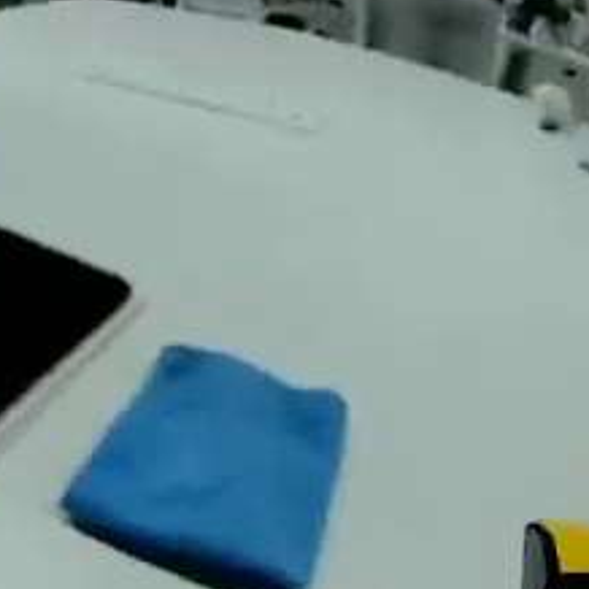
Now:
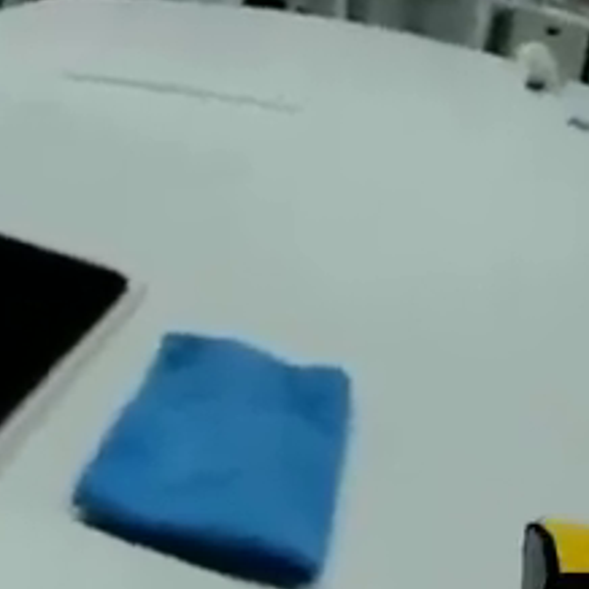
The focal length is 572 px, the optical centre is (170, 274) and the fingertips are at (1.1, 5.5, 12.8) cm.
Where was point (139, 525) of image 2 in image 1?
[128, 533]
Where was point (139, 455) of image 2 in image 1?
[132, 463]
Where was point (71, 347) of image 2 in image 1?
[70, 350]
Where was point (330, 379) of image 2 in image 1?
[328, 403]
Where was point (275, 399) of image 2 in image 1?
[272, 417]
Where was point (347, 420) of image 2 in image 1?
[342, 443]
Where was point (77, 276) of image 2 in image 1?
[79, 278]
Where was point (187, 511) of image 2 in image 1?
[178, 523]
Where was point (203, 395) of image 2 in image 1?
[200, 407]
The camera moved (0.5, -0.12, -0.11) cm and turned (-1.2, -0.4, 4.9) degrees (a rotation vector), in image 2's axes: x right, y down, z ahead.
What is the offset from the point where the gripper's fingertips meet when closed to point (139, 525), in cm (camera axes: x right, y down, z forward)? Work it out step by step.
In image 1: (128, 533)
Lens distortion: large, but it mostly cancels out here
With the camera's turn undone = (128, 533) rotated by (1.2, 0.4, -4.9) degrees = (154, 521)
Parallax in x = 154 - 139 = 15 px
Pixels from centre = 154 - 170 = -16 px
Depth = (focal length * move right - pixels from centre * move ahead) / parallax = (572 * 0.5 - (-16) * (-0.11)) / 15 = (286 - 1.76) / 15 = 284.24 / 15 = 18.9 cm
Right of the camera ≈ -1.1 cm
Down from the camera ≈ 8.9 cm
Offset = (right, down, depth) - fingertips = (-1.1, 8.9, 18.9) - (1.1, 5.5, 12.8) = (-2.2, 3.4, 6.1) cm
If I closed now, would that point be between the fingertips? no
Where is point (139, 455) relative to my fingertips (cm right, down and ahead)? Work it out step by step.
In image 1: (132, 463)
Lens distortion: too large to triangulate
Depth by eye ≈ 20.1 cm
Right of the camera ≈ -1.2 cm
Down from the camera ≈ 6.6 cm
Offset = (right, down, depth) - fingertips = (-1.2, 6.6, 20.1) - (1.1, 5.5, 12.8) = (-2.3, 1.1, 7.3) cm
If I closed now, would that point be between the fingertips? no
